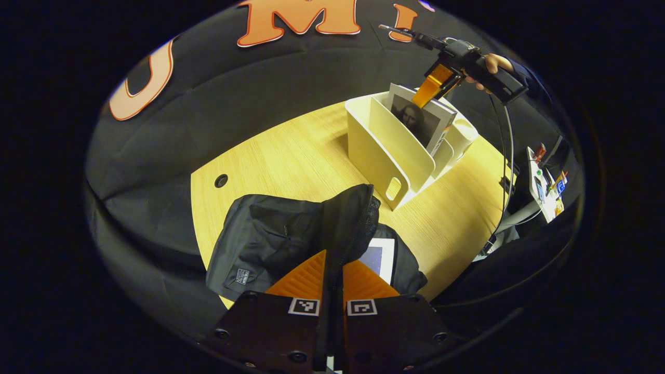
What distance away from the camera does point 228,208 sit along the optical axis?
42.0cm

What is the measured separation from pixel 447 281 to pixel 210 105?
33.09 inches

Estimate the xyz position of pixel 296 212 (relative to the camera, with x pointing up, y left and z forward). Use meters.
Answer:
(-0.052, 0.075, 0.350)

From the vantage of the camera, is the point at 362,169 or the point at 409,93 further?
the point at 362,169

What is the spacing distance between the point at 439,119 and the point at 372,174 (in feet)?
0.694

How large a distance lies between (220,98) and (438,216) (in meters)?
0.714

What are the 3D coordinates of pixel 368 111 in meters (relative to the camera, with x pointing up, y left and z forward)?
(0.228, -0.093, 0.369)

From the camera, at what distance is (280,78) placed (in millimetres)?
378

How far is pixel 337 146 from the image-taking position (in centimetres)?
50.2

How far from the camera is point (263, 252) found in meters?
0.289

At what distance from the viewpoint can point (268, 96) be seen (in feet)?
1.385

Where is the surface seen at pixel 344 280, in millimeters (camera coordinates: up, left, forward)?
(-66, -9, 94)

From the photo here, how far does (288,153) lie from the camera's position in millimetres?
504

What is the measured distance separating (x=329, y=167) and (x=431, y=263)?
40.1 cm

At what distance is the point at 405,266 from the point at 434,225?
158 mm

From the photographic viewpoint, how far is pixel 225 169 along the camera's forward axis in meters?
0.495

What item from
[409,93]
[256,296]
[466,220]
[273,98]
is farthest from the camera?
[273,98]

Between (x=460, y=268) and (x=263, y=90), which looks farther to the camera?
(x=263, y=90)

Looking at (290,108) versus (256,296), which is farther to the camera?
(290,108)

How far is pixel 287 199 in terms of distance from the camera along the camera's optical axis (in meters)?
0.371

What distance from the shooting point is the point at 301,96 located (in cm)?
48.9

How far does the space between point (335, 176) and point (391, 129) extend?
201mm

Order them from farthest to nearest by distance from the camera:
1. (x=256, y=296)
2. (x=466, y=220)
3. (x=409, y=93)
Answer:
(x=466, y=220) → (x=409, y=93) → (x=256, y=296)
